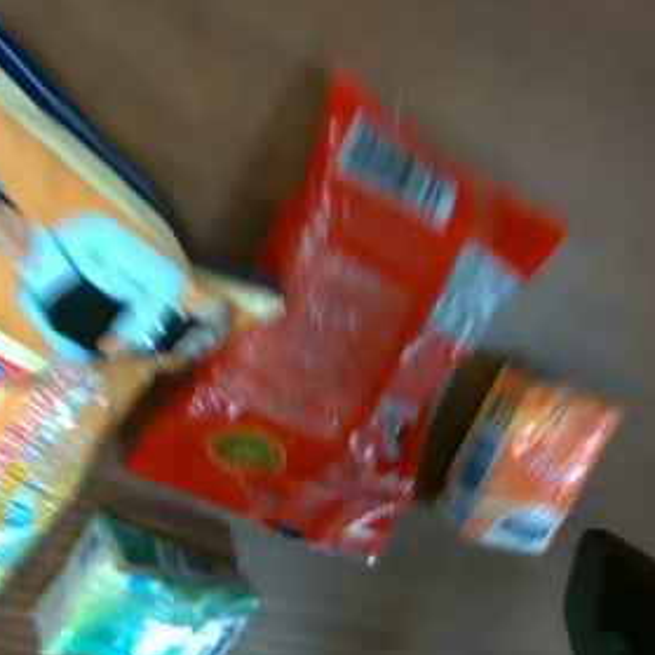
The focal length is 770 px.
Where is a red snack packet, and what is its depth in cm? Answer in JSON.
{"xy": [404, 245], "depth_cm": 25.8}
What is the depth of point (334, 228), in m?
0.26
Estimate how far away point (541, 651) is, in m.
0.40
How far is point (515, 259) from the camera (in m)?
0.28
